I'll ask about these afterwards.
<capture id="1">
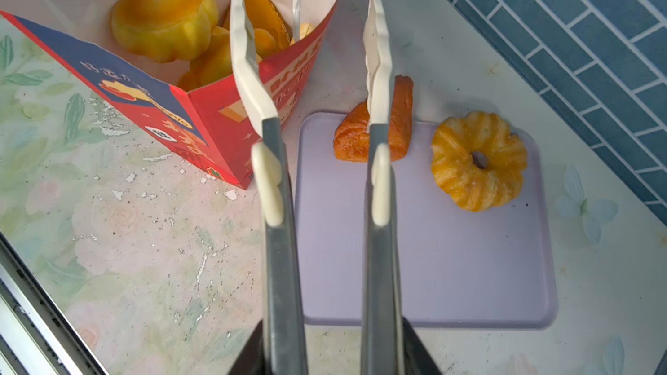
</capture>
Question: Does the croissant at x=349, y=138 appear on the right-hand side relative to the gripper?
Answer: yep

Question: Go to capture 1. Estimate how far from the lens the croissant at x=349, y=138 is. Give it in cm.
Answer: ~41.6 centimetres

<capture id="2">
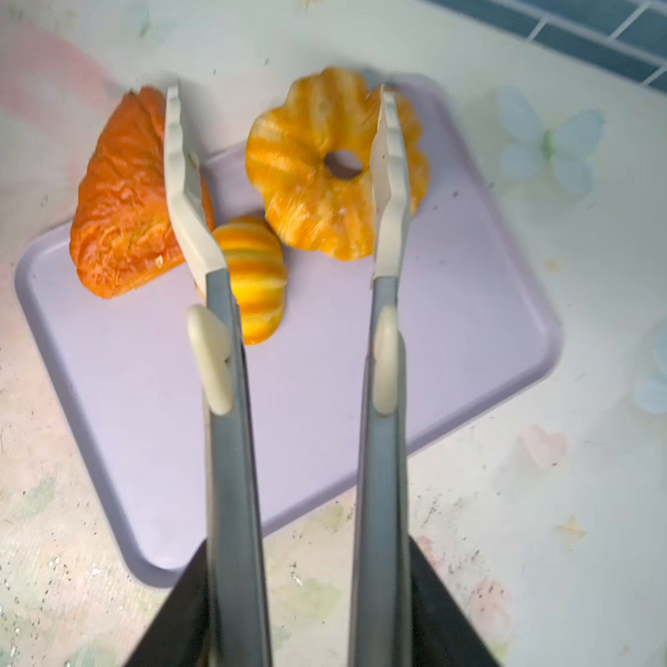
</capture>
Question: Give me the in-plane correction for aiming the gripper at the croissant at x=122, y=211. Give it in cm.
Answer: left 12.0 centimetres, up 2.8 centimetres

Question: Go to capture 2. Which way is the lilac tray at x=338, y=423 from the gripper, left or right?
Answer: right

